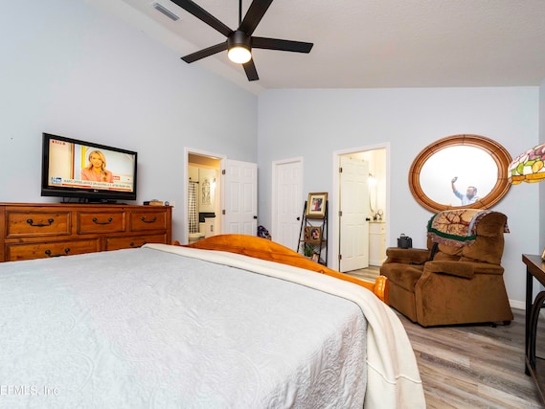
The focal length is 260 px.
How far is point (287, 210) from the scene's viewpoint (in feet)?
16.7

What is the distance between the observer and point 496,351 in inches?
85.2

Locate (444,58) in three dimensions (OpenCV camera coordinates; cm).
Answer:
(181, -154, 286)

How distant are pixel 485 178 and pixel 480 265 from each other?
1297 millimetres

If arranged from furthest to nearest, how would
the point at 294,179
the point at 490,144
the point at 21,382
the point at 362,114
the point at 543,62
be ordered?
the point at 294,179 → the point at 362,114 → the point at 490,144 → the point at 543,62 → the point at 21,382

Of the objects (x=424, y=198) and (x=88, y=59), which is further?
(x=424, y=198)

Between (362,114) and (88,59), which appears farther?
(362,114)

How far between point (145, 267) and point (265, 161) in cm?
421

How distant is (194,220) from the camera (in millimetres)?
7064

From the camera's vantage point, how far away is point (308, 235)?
4.58m

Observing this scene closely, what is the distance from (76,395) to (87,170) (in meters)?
2.79

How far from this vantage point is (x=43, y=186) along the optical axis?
2342 millimetres

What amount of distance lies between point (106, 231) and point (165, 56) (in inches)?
106

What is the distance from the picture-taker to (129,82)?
11.0ft

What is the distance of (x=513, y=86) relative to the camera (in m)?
3.20

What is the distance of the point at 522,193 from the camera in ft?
10.3

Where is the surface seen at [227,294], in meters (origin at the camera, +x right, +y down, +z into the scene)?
(-0.17, 0.34, 0.98)

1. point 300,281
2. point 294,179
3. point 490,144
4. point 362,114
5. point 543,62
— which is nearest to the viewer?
point 300,281

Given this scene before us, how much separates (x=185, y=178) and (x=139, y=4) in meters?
2.23

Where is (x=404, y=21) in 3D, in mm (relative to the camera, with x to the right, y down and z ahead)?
(1177, -1638, 2410)

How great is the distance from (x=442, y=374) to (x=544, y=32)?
2792 mm

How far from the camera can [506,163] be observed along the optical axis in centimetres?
320

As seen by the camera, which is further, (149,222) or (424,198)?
(424,198)
